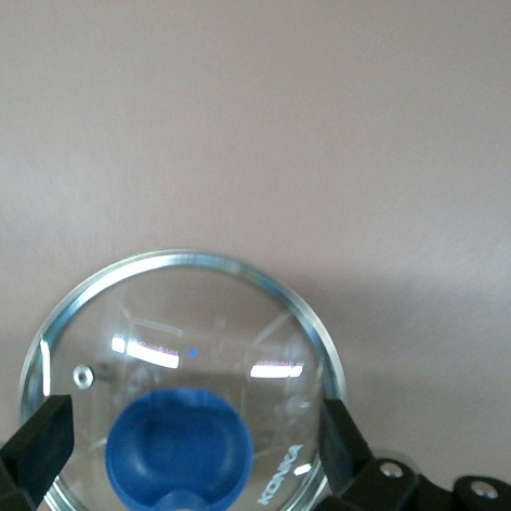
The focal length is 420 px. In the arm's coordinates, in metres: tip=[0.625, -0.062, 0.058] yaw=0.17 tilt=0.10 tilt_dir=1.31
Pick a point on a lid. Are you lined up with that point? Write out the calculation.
Lid: pixel (196, 368)
Going straight down, the gripper lands at: (197, 410)
Offset right in the picture ≈ -0.001 m
Offset up in the picture ≈ 0.006 m
Picture right, in the arm's axes = (cos(yaw), sin(yaw)) = (cos(0.17), sin(0.17)) = (0.986, 0.169)
Picture up, in the arm's axes = (-sin(yaw), cos(yaw)) = (-0.169, 0.986)
Move = offset right * picture right + offset up * picture up = -0.001 * (0.986, 0.169) + 0.006 * (-0.169, 0.986) = (-0.002, 0.006) m
Goal = tip + move = (0.625, -0.062) + (-0.002, 0.006) = (0.623, -0.056) m
Length of the move = sqrt((-0.002)^2 + 0.006^2) = 0.006 m
Lined up (within 0.02 m)? 0.006 < 0.02, so yes
